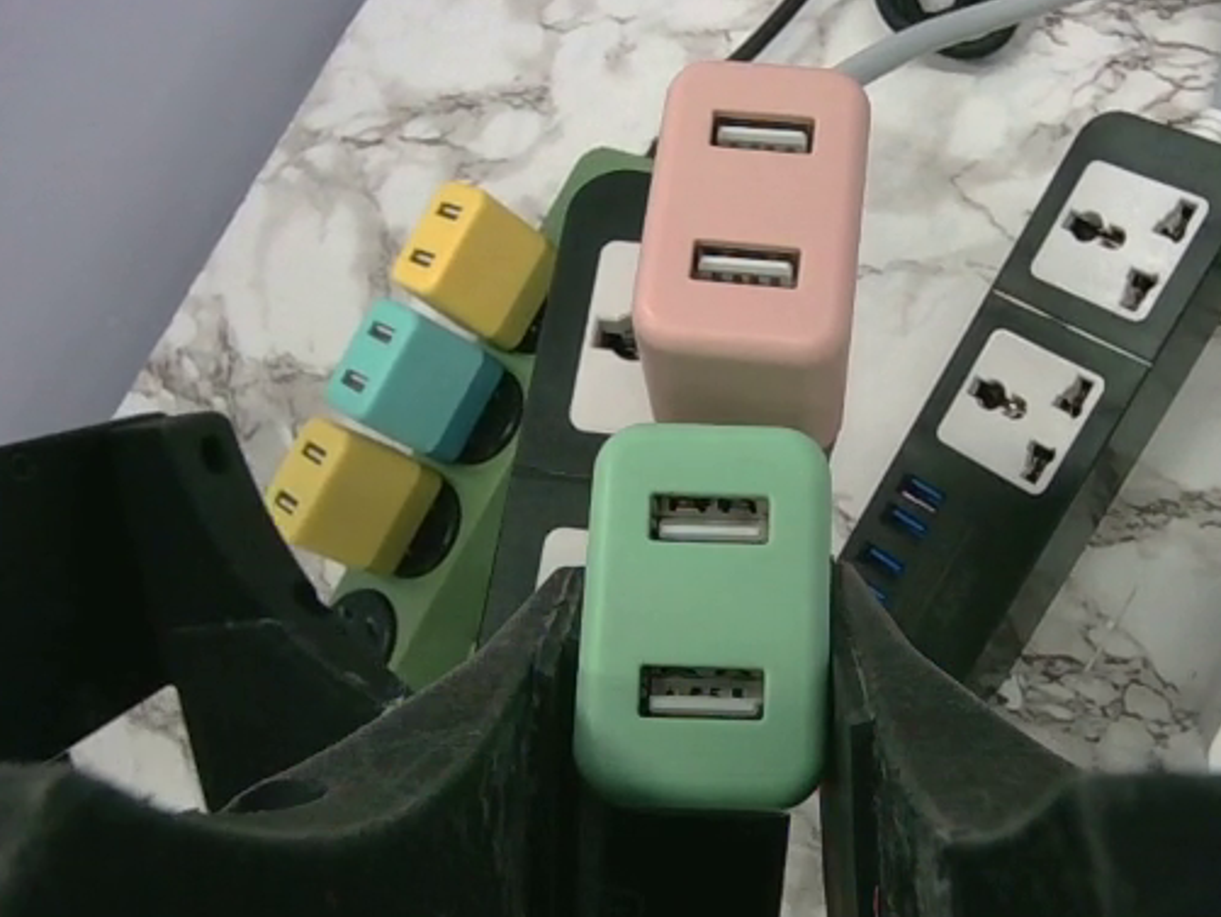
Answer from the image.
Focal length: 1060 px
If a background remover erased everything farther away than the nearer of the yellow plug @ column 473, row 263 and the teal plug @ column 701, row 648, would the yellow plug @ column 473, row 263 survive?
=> no
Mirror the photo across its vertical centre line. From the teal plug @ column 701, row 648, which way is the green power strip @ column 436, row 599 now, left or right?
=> right
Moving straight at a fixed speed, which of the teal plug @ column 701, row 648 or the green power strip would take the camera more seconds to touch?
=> the green power strip
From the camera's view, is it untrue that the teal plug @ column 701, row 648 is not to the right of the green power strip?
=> yes
